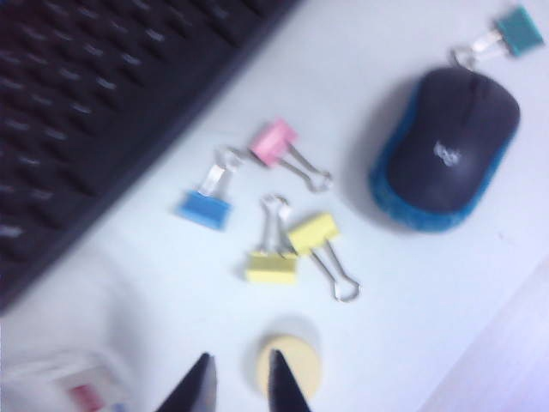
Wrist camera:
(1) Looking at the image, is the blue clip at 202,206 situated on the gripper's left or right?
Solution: Left!
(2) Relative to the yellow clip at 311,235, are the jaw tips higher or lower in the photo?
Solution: The jaw tips are lower in the photo.
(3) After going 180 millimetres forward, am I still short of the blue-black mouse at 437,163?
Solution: No.
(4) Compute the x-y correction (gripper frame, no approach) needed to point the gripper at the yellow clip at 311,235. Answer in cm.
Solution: The alignment correction needed for the yellow clip at 311,235 in the tool frame is 2.4 centimetres to the right and 3.6 centimetres down.
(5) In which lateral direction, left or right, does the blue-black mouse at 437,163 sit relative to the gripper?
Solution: Right for the blue-black mouse at 437,163.
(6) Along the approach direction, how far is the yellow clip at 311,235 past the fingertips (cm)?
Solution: About 11.2 centimetres, forward only.
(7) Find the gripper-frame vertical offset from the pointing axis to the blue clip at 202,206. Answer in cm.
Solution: In the tool frame, the vertical correction needed to align with the blue clip at 202,206 is 2.6 centimetres down.
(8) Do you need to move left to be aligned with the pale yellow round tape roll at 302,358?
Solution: No.
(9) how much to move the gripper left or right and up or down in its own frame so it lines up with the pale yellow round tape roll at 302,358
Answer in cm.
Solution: Shift 1.9 centimetres to the right and 8.1 centimetres down.
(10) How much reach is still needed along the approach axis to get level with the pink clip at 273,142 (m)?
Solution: Approx. 0.147 metres.
